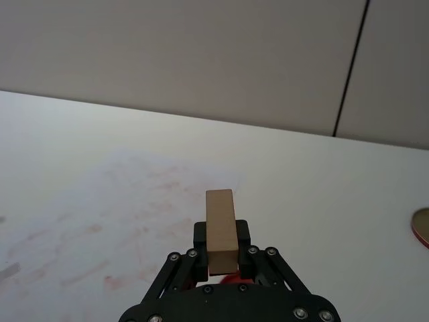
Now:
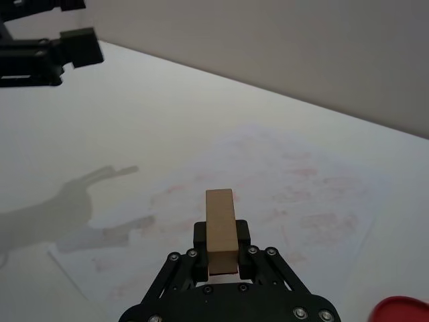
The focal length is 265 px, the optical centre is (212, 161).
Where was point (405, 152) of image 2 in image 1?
[256, 147]
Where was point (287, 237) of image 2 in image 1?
[147, 251]
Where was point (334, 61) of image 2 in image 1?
[188, 79]
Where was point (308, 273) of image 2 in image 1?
hidden
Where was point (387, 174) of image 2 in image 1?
[239, 171]
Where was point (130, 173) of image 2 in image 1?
out of view
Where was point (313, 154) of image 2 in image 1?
[178, 166]
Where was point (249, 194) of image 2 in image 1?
[114, 219]
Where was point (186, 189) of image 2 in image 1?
[50, 230]
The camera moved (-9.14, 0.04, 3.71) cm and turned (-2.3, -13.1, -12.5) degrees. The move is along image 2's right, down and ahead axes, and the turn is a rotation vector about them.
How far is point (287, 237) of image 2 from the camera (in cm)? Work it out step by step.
Same point in image 1: (147, 251)
Lens distortion: small
With the camera's turn undone = (147, 251) rotated by (2.3, 13.1, 12.5) degrees = (193, 227)
Parallax in x = 193 - 287 = -94 px
Pixels from centre = 193 - 212 = -19 px
Depth = (focal length × move right - pixels from centre × move ahead) / parallax = (265 × (-9.14) - (-19) × 3.71) / (-94) = (-2422.1 - (-70.49)) / (-94) = -2351.61 / (-94) = 25.0 cm
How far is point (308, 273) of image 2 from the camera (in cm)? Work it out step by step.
Same point in image 1: hidden, so can't triangulate
Estimated depth ≈ 21.9 cm
